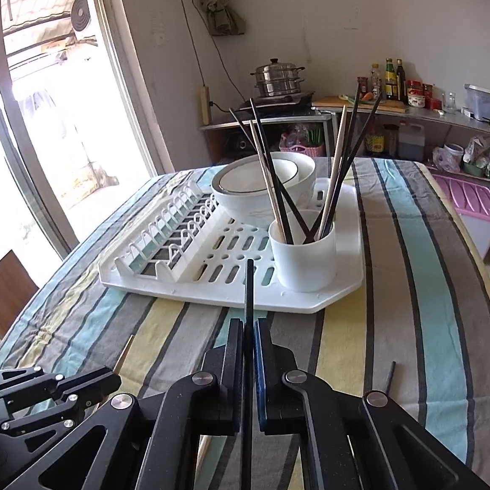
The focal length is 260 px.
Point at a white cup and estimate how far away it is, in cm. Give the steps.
Position in the image: (304, 268)
Edge pixels: (272, 253), (335, 250)
Size in pixels = √((335 − 272)² + (253 − 250)²) = 63 px
Actual size ≈ 6.3 cm
Distance from the camera = focal length × actual size / size in pixels = 260 × 6.3 / 63 = 26.0 cm
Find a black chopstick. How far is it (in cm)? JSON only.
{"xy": [285, 194], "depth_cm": 27.5}
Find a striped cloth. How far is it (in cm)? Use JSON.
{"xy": [426, 310], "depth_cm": 22.1}
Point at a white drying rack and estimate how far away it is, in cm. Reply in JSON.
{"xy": [189, 253], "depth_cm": 35.7}
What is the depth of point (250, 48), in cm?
126.3
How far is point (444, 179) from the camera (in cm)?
108.9
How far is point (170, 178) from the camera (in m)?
0.68
